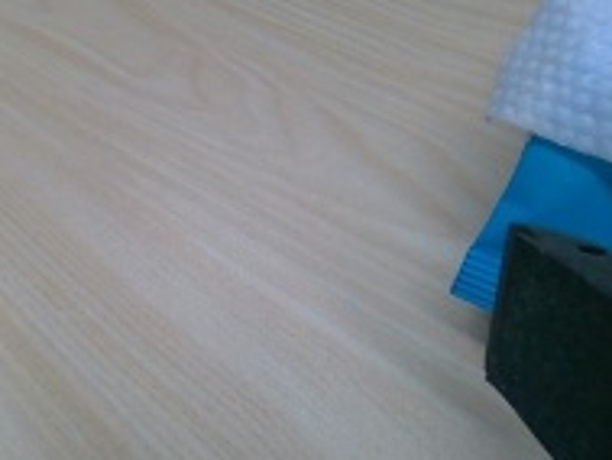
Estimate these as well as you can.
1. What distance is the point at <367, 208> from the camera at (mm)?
It's 206 millimeters away.
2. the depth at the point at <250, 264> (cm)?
Around 19.0 centimeters.
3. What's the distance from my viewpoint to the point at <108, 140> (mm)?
It's about 224 millimeters away.
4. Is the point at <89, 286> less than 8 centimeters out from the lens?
no
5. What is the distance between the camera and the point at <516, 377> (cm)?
That's 10.2 centimeters.
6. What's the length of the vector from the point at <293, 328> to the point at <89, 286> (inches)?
Roughly 2.2 inches in a straight line.
